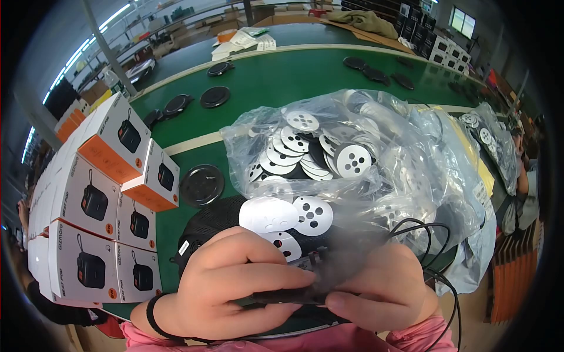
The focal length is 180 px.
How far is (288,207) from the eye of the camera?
0.239 metres

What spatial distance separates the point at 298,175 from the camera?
294 millimetres

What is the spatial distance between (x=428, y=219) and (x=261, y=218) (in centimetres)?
30.1

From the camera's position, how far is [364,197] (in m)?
0.219

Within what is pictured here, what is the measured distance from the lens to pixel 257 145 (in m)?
0.291

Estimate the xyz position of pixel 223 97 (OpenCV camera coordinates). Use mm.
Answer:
(-147, -234, 462)

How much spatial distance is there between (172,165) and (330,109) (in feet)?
1.142

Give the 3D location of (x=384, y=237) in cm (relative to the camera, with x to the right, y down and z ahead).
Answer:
(15.7, 8.5, 21.8)

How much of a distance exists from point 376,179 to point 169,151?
1.465 ft

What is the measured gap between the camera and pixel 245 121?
36.9 cm

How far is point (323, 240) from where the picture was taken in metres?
0.228

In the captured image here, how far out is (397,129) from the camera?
29.6 centimetres

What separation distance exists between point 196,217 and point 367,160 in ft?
1.040

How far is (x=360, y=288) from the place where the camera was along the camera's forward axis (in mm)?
89

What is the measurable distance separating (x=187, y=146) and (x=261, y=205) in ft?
0.872

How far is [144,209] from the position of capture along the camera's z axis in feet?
0.933

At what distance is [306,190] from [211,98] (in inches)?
15.41

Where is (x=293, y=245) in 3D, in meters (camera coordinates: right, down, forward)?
(0.022, 0.083, 0.214)
